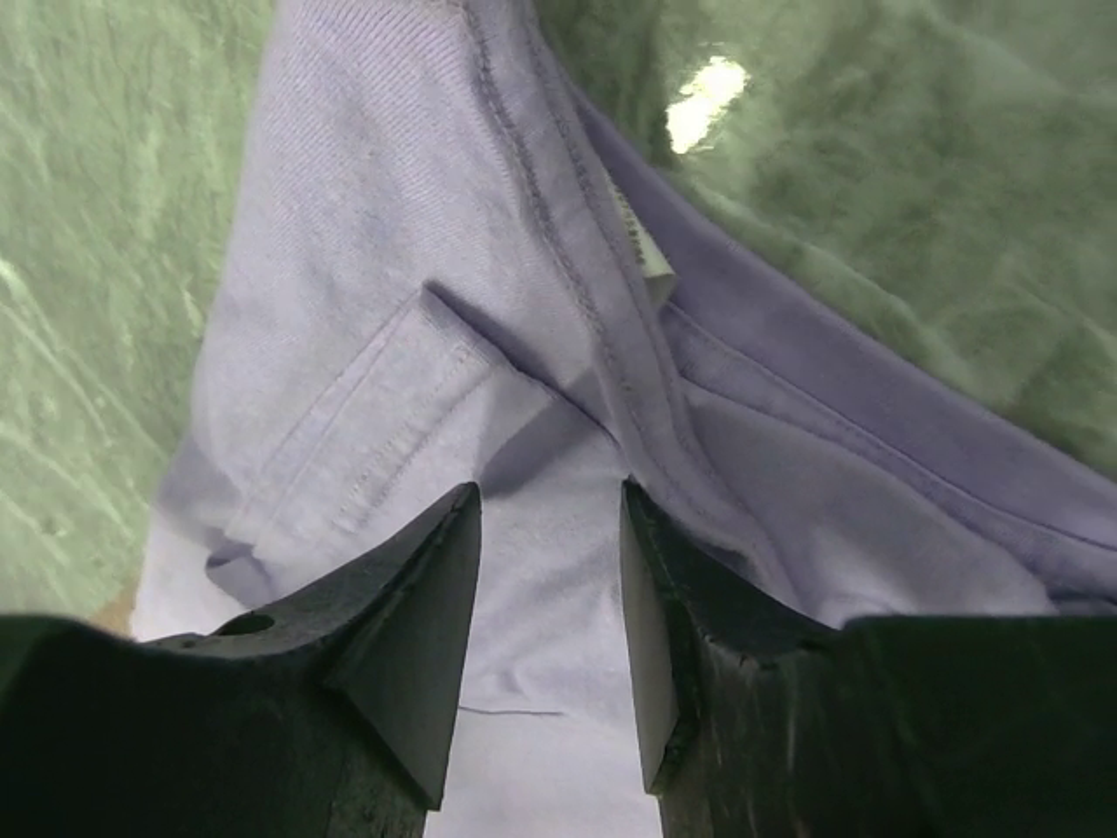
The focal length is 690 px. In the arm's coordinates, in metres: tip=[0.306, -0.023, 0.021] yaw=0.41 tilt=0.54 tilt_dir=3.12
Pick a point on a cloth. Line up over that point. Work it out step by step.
Cloth: at (437, 318)
Where the gripper would land: (555, 491)
Error right in the image ≈ -0.023 m
Error up in the image ≈ 0.040 m
Image right, in the arm's axes = (cos(yaw), sin(yaw)) = (cos(0.41), sin(0.41)) = (0.917, 0.399)
Image up, in the arm's axes = (-sin(yaw), cos(yaw)) = (-0.399, 0.917)
Move = error right × image right + error up × image up = -0.023 × (0.917, 0.399) + 0.040 × (-0.399, 0.917) = (-0.037, 0.028) m
Goal = tip + move = (0.306, -0.023) + (-0.037, 0.028) = (0.269, 0.005) m
Distance to move = √((-0.037)² + 0.028²) = 0.046 m
Lined up already (within 0.02 m)? 0.046 ≥ 0.02, so no
